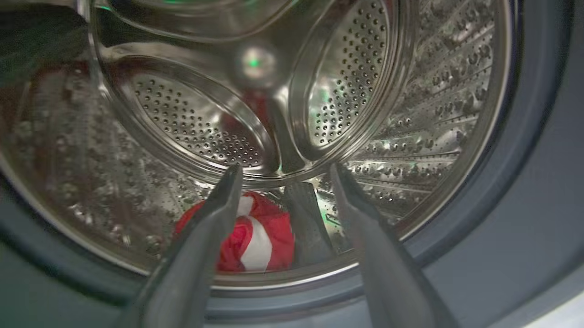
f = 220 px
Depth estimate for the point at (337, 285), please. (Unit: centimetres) ~21.6 centimetres
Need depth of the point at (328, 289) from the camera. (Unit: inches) ~8.5 inches
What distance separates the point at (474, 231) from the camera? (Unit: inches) ~6.5 inches
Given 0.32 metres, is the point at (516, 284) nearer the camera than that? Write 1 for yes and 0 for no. 1
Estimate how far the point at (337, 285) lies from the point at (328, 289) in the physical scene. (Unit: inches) ~0.4 inches
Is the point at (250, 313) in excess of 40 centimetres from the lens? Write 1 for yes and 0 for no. 0
